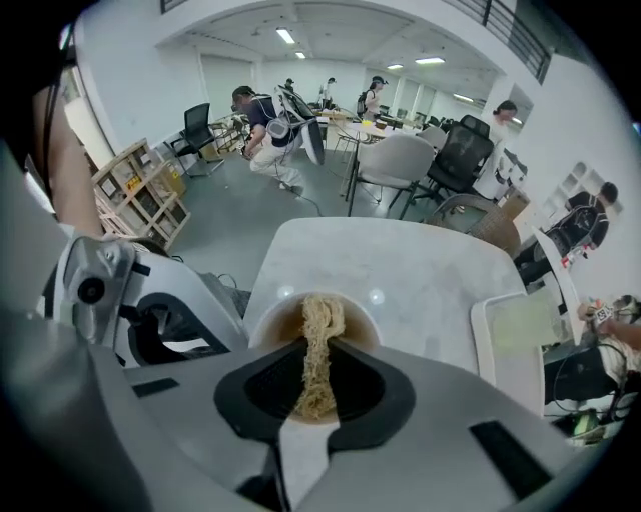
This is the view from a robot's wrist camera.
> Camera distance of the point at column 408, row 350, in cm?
15.9 cm
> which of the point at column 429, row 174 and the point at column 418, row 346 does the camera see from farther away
the point at column 429, row 174
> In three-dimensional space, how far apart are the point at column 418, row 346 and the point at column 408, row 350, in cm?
1.7 cm
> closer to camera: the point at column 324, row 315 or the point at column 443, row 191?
the point at column 324, row 315
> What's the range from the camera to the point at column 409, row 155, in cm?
64.4 cm
